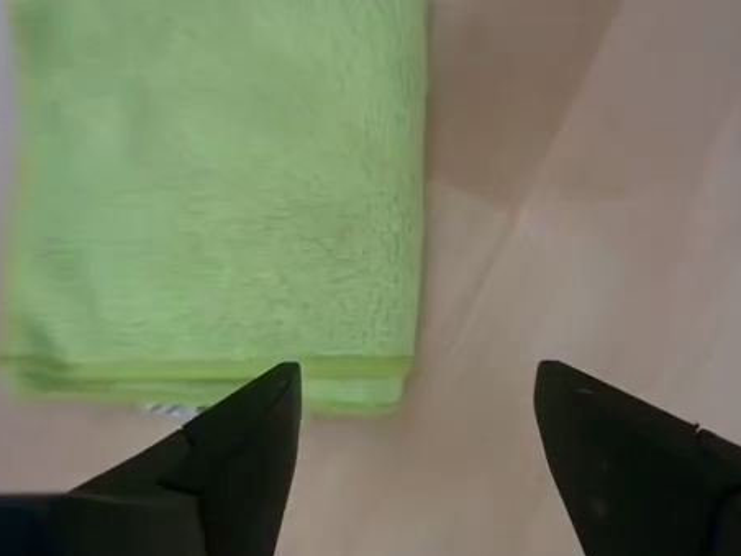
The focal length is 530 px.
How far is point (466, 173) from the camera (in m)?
0.187
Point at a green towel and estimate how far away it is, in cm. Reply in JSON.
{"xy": [215, 251], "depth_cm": 18.5}
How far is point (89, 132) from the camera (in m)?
0.206
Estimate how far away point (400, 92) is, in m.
0.194
